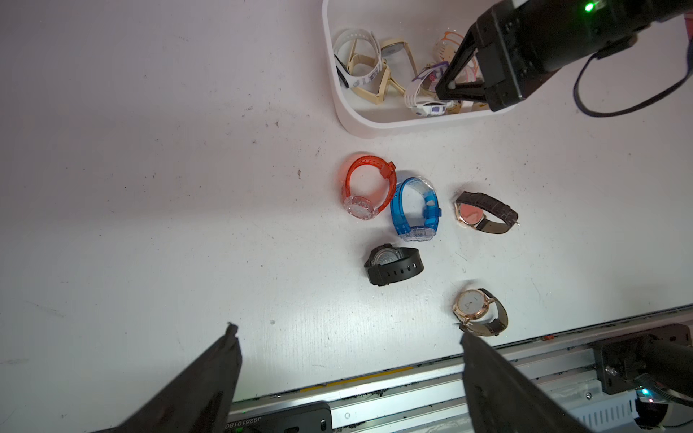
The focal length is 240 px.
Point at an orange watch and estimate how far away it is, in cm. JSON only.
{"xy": [369, 188], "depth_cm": 31.4}
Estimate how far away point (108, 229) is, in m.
0.251
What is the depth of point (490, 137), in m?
0.360
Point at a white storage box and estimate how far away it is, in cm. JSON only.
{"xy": [374, 125], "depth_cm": 25.8}
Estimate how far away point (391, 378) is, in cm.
30.3
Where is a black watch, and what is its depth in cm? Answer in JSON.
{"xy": [393, 262], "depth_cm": 25.5}
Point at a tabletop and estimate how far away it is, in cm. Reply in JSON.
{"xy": [150, 188], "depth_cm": 26.2}
